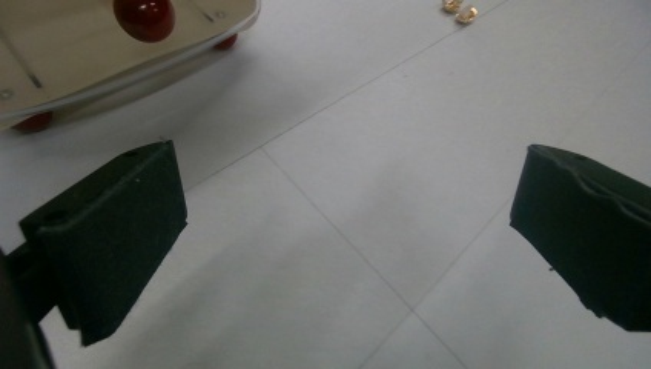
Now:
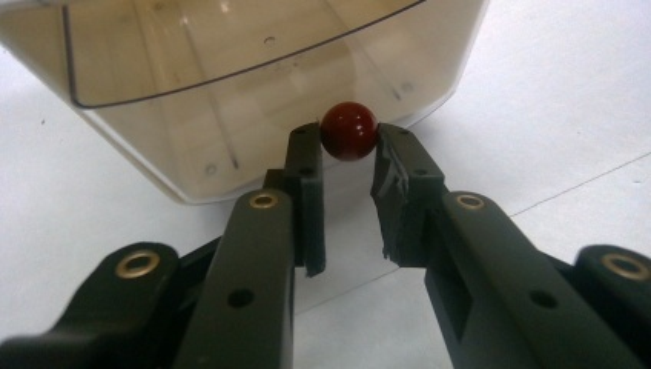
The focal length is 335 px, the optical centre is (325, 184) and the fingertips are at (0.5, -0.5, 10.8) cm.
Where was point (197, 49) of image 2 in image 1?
out of view
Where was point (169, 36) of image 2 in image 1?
out of view
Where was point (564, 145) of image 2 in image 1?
[356, 57]
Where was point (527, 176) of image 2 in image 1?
[332, 80]
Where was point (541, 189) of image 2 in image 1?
[342, 88]
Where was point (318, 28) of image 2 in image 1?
out of view
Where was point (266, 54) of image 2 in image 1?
out of view
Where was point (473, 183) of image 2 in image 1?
[291, 90]
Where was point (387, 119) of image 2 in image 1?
[201, 38]
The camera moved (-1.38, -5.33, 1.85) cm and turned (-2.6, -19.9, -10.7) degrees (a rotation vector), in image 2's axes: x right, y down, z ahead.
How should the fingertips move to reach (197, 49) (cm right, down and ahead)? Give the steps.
In image 1: out of view, so can't triangulate
Estimated depth ~ 17.9 cm
Right of the camera = (x - centre x) * depth / focal length = (197 - 325) * 17.9 / 335 = -6.8 cm
Down from the camera = (y - centre y) * depth / focal length = (49 - 184) * 17.9 / 335 = -7.2 cm
Offset = (right, down, depth) - fingertips = (-6.8, -7.2, 17.9) - (0.5, -0.5, 10.8) = (-7.3, -6.7, 7.1) cm
Between the fingers? no
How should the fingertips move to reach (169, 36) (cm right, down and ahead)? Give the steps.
In image 1: out of view, so can't triangulate
Estimated depth ~ 18.5 cm
Right of the camera ~ -8.7 cm
Down from the camera ~ -8.3 cm
Offset = (right, down, depth) - fingertips = (-8.7, -8.3, 18.5) - (0.5, -0.5, 10.8) = (-9.2, -7.8, 7.7) cm
Between the fingers? no
